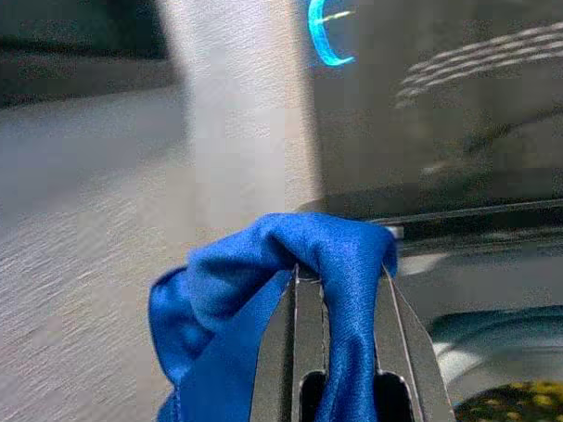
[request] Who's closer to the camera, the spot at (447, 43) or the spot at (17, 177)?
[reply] The spot at (17, 177).
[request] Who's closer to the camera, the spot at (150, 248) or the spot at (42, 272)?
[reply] The spot at (42, 272).
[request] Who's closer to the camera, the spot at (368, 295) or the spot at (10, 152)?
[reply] The spot at (368, 295).
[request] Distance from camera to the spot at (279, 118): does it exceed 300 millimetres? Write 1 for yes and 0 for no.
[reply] 1
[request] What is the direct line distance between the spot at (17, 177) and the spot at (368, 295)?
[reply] 193 millimetres.
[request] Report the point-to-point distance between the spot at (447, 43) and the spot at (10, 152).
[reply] 286 millimetres.
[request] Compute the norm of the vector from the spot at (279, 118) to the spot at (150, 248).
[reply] 230 millimetres.
